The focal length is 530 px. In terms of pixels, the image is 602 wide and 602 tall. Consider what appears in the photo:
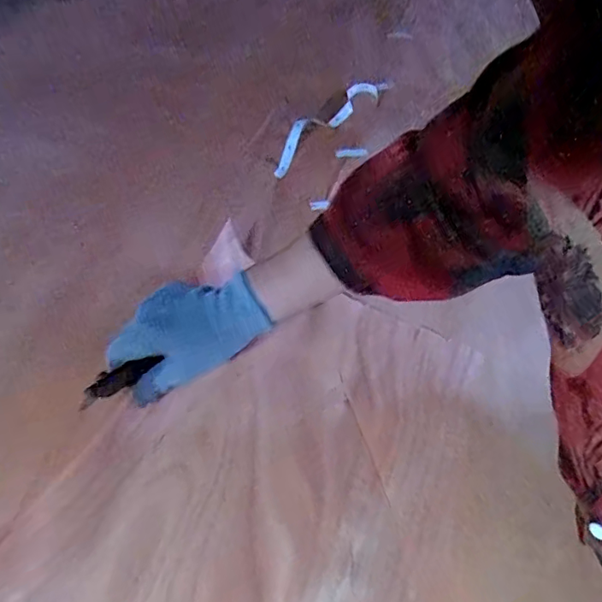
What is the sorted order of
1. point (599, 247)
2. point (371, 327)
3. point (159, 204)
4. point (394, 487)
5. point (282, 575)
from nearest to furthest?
1. point (599, 247)
2. point (282, 575)
3. point (394, 487)
4. point (371, 327)
5. point (159, 204)

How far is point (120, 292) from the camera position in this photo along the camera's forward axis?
0.603 metres

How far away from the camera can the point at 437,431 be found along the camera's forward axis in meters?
0.480

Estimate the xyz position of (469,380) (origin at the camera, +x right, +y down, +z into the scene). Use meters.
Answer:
(0.166, 0.078, 0.521)

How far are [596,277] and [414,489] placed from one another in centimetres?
24.4

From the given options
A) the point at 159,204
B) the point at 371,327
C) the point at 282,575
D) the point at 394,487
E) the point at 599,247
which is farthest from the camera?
the point at 159,204

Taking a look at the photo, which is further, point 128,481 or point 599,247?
point 128,481

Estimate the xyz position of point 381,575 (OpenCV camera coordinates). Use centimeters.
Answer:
(6.1, 20.8, 40.2)

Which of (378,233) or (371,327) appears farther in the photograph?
(371,327)

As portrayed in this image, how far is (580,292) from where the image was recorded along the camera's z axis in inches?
11.80

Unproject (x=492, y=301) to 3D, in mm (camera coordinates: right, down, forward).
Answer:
(206, 0, 571)

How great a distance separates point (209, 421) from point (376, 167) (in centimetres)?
26.3

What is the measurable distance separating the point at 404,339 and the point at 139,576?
12.58 inches

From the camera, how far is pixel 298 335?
1.786 feet

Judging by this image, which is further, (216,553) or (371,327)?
(371,327)

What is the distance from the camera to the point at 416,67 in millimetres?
1083

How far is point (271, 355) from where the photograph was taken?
1.736ft

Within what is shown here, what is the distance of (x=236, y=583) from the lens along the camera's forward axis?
39.2cm

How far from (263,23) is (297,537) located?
103.2 cm

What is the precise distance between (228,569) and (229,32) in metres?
0.926

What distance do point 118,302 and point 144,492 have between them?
0.811 feet

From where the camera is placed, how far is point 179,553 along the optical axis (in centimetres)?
39.9

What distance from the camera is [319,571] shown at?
40.1 cm
